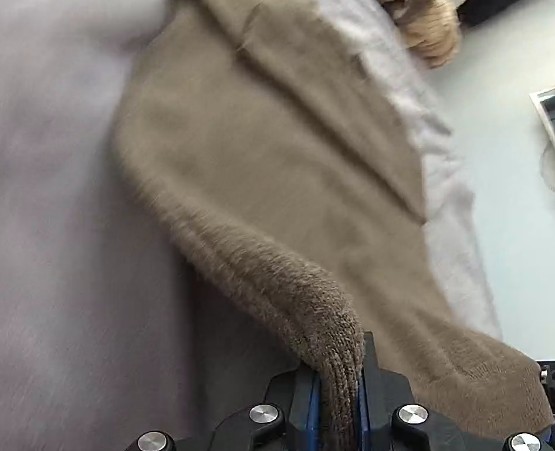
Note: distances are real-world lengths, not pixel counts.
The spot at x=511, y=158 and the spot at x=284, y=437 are 1.706 metres apart.
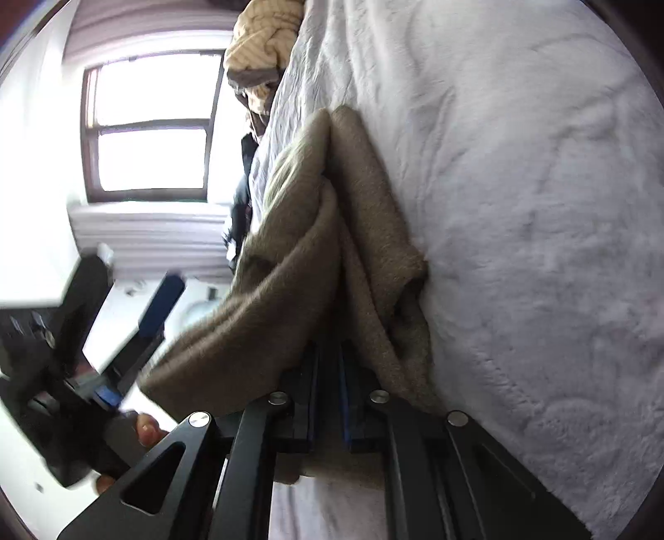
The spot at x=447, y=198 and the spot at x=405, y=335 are 0.051 metres apart.
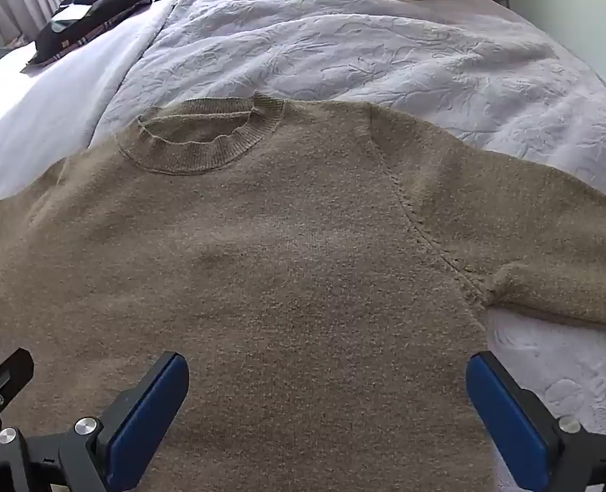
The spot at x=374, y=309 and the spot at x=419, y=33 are 0.343 metres apart.
